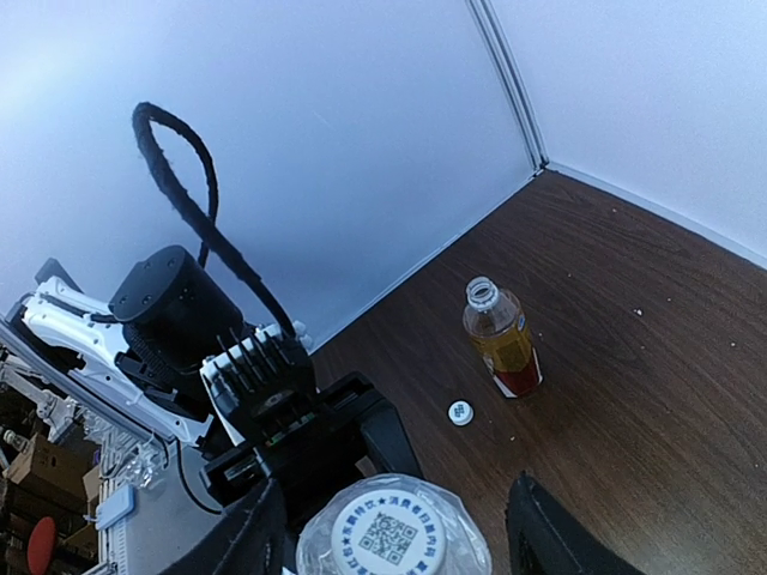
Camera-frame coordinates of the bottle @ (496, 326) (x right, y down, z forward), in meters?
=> (0.108, 0.042, 0.399)
